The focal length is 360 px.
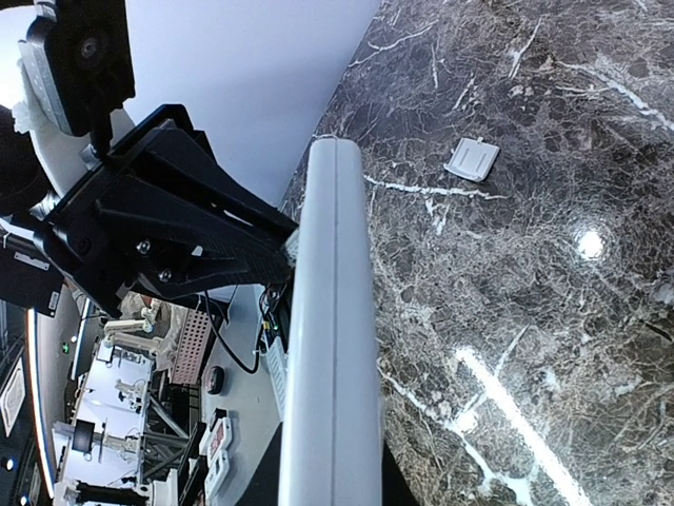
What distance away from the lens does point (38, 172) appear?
153 millimetres

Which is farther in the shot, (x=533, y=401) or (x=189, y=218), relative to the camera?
(x=533, y=401)

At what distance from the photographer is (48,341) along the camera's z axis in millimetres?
4465

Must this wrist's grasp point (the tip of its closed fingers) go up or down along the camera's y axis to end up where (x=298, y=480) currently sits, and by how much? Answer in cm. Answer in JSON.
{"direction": "up", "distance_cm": 1.7}

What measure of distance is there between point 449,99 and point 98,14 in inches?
13.01

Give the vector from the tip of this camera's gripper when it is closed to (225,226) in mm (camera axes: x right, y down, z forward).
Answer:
(-37, -62, 35)

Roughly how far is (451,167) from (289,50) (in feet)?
1.73

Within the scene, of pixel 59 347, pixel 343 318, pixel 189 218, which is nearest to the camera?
pixel 343 318

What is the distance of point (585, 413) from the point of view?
0.471 ft

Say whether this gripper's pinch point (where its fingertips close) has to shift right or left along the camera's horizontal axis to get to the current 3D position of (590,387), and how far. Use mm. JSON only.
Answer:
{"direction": "right", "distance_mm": 139}

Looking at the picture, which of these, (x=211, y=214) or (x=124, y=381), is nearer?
(x=211, y=214)

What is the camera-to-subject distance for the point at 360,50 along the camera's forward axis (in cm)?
62.6

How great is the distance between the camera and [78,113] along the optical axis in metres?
0.10

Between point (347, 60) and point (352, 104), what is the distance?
0.20 metres

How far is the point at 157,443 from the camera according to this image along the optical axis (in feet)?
9.56

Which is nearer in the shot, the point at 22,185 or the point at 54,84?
the point at 54,84

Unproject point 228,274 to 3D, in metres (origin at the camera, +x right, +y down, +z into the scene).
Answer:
(-0.041, 0.009, 0.147)

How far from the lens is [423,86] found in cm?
38.5

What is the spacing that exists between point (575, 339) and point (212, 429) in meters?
0.68

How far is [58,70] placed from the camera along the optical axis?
83 millimetres

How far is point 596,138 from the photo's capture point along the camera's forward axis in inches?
7.02

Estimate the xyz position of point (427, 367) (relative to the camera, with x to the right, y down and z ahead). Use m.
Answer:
(0.077, 0.087, 0.262)

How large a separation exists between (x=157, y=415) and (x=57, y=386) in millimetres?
2902

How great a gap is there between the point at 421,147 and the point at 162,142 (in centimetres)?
28.1

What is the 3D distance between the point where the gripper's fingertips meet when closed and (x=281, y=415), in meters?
0.39

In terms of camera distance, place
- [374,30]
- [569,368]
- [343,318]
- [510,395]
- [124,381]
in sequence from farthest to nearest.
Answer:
1. [124,381]
2. [374,30]
3. [510,395]
4. [569,368]
5. [343,318]

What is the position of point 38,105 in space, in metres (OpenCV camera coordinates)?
(-0.107, -0.055, 0.096)
